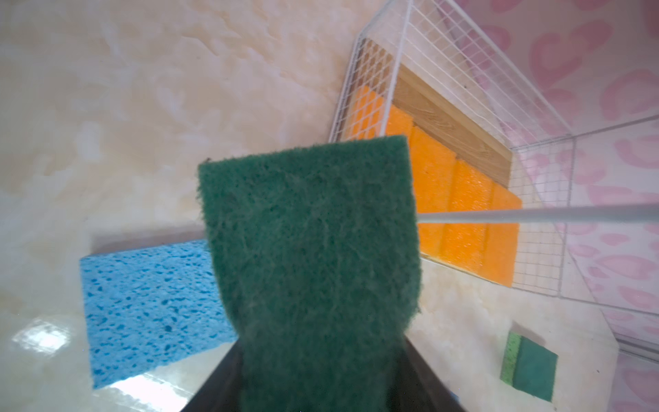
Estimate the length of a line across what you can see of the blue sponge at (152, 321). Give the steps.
True span ≈ 7.6 cm
Endpoints: (129, 250), (166, 364)
Span in pixels = √((166 − 129)² + (364 − 250)²) = 120 px
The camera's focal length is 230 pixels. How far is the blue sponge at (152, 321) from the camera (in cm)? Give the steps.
Distance = focal length × true span ÷ span in pixels = 230 × 7.6 ÷ 120 = 14.6 cm
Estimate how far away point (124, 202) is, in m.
0.162
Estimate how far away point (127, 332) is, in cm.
14.8
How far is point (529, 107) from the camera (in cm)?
36.4
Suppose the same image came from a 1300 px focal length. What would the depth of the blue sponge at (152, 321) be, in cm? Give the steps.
Distance = focal length × true span ÷ span in pixels = 1300 × 7.6 ÷ 120 = 82.3 cm
